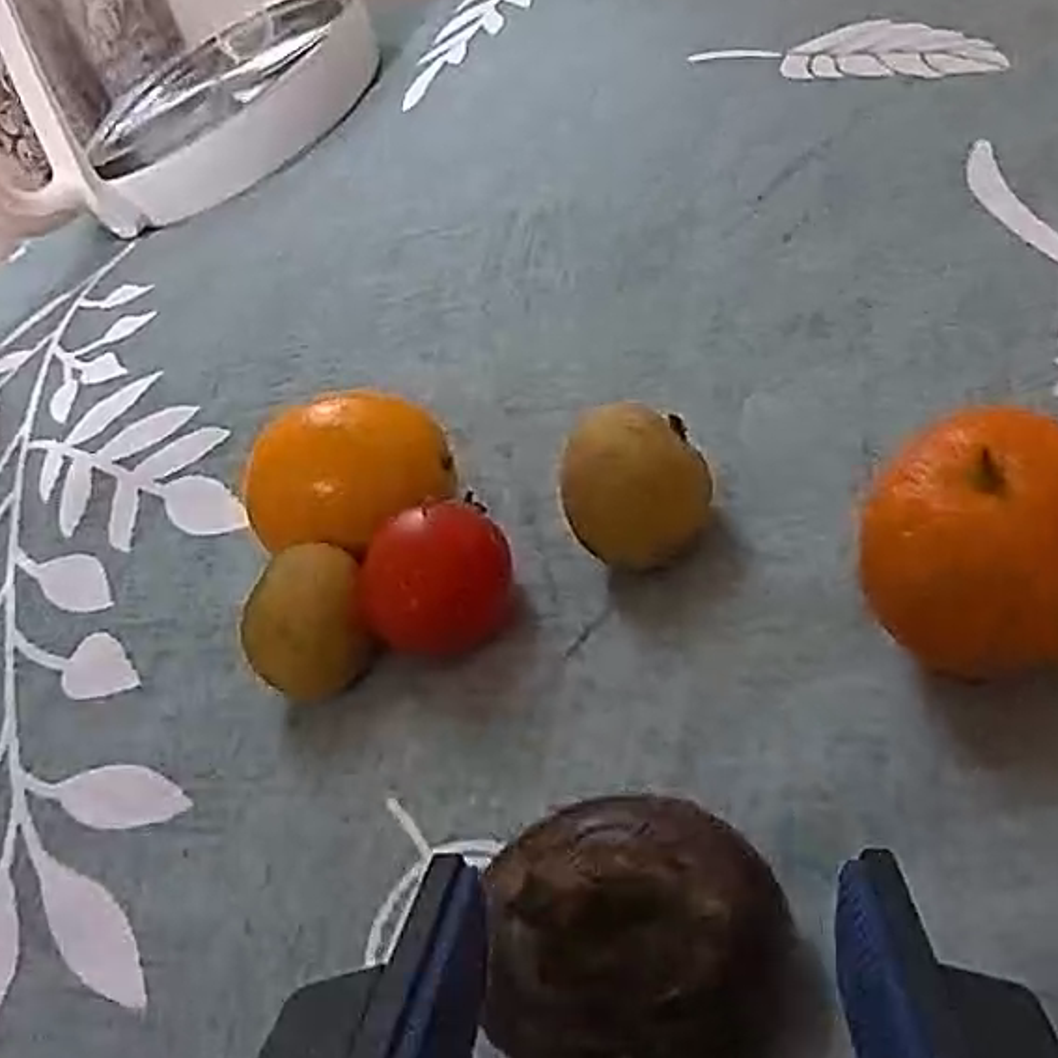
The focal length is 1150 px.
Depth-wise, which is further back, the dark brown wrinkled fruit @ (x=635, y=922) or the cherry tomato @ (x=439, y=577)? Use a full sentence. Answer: Of the dark brown wrinkled fruit @ (x=635, y=922) and the cherry tomato @ (x=439, y=577), the one farther from the camera is the cherry tomato.
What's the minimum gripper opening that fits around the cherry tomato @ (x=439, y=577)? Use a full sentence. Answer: Measured across, the cherry tomato @ (x=439, y=577) comes to 27 mm.
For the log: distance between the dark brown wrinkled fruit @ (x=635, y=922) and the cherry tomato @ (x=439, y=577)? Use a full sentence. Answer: The dark brown wrinkled fruit @ (x=635, y=922) and the cherry tomato @ (x=439, y=577) sit about 87 mm from each other.
